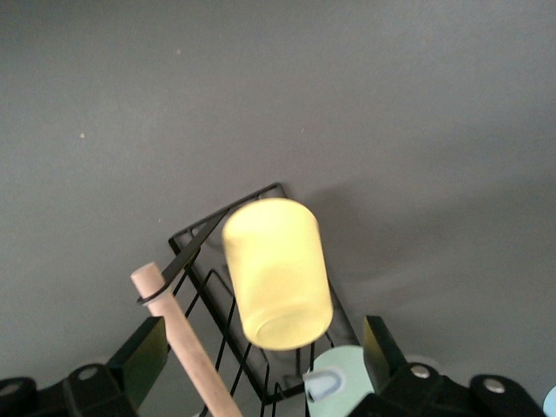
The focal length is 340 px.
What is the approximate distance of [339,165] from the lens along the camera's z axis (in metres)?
0.33

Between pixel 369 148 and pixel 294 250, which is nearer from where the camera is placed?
pixel 294 250

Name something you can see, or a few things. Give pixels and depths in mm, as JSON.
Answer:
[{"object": "cup", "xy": [261, 328], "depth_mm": 206}]

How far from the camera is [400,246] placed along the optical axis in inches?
13.76

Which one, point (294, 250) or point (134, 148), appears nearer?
point (294, 250)

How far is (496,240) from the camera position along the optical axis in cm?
34.3

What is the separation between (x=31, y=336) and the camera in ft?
1.29

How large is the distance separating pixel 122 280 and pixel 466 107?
39.7 cm

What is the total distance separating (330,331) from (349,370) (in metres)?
0.10

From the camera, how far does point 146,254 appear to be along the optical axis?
14.31 inches

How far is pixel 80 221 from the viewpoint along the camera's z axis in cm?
35.8

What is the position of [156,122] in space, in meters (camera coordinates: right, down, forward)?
(-0.122, -0.086, 0.330)

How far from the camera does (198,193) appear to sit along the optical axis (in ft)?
1.13

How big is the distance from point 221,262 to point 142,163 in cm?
13.1

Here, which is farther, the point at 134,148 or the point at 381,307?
the point at 381,307

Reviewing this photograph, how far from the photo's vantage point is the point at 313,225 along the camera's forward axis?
251mm

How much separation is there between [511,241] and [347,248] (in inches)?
6.62

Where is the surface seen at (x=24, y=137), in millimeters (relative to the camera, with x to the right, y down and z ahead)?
(-260, -74, 339)
